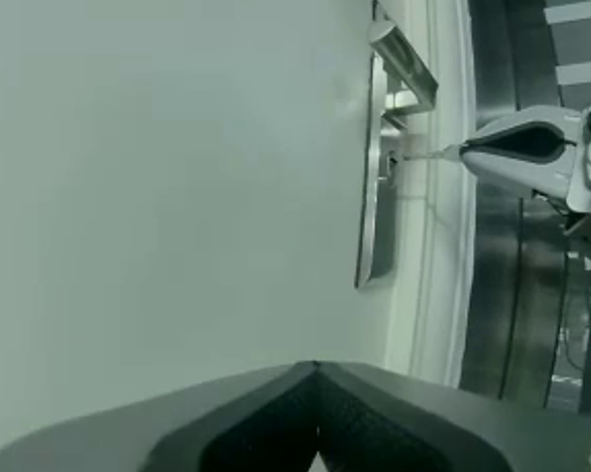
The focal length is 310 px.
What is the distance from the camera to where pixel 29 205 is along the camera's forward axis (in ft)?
0.379

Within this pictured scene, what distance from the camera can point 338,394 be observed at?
9.2cm

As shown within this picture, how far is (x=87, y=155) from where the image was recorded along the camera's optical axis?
13.2 centimetres

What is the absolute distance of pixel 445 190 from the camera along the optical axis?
369 millimetres

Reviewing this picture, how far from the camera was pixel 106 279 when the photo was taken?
0.144 m

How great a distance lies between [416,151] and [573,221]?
19.5 cm

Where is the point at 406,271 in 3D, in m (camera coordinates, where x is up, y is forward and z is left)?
(-0.042, 0.351, -0.130)

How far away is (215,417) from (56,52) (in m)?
0.164

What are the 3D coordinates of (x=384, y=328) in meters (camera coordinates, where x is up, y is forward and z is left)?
(-0.110, 0.351, -0.103)

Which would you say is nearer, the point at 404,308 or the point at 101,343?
the point at 101,343

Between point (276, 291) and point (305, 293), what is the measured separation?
3.2 cm

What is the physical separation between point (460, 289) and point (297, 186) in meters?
0.294

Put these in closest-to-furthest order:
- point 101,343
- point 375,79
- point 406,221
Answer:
point 101,343 < point 375,79 < point 406,221

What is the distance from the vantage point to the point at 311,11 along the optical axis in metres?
0.230

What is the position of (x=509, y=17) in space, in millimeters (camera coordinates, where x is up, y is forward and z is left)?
(561, 585, -551)

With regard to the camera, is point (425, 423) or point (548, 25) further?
point (548, 25)

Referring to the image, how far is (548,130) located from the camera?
214 mm

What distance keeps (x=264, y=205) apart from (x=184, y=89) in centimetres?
9.1

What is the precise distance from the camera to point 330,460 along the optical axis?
98mm

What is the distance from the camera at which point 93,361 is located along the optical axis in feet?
0.460

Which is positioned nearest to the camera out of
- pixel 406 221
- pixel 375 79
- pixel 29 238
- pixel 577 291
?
pixel 29 238

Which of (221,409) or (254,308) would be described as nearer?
(221,409)

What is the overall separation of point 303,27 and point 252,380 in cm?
25.4
